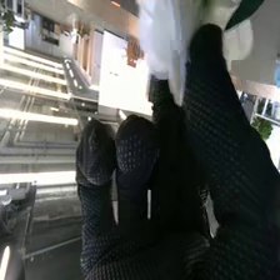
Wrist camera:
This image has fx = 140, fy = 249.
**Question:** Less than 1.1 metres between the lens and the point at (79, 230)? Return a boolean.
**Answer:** false

